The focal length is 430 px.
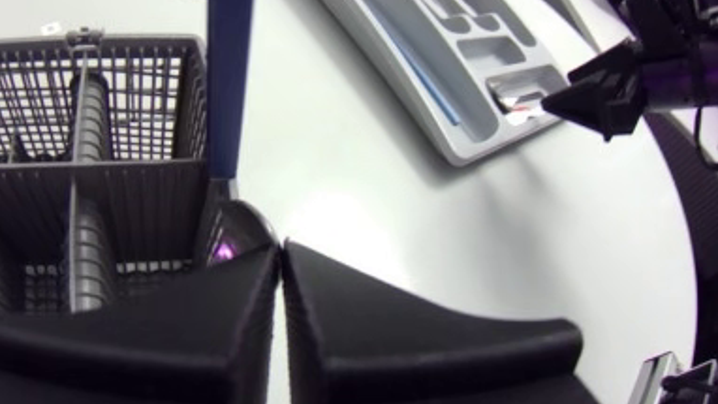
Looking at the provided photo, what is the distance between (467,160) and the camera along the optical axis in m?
0.354

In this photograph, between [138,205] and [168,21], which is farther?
[168,21]

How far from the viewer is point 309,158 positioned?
0.324 meters

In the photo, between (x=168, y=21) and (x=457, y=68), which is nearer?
(x=168, y=21)

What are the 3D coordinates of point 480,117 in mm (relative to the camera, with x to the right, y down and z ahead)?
(122, -80, 405)

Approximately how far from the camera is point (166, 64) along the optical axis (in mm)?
188

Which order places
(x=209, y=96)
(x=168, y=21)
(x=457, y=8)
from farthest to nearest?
(x=457, y=8)
(x=168, y=21)
(x=209, y=96)

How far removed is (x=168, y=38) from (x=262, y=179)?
0.451ft

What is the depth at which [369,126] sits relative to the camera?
1.203ft

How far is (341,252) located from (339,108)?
135 millimetres

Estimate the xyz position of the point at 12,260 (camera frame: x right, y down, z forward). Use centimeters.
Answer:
(-18.1, 3.9, 17.1)

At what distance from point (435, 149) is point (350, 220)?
0.121 metres

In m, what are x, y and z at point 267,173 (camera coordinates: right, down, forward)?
(-0.066, -0.020, 0.303)

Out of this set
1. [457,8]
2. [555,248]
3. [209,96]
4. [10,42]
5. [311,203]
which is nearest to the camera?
[209,96]

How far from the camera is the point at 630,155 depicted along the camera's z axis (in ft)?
1.851

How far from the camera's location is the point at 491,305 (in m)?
0.326

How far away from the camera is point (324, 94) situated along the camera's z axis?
0.364m

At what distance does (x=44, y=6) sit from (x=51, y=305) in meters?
0.289

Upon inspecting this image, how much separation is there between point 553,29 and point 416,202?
55.4 cm

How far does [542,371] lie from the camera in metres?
0.045

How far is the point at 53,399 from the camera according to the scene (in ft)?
0.105

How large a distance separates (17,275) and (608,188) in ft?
1.949

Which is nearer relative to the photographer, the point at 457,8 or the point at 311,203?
the point at 311,203
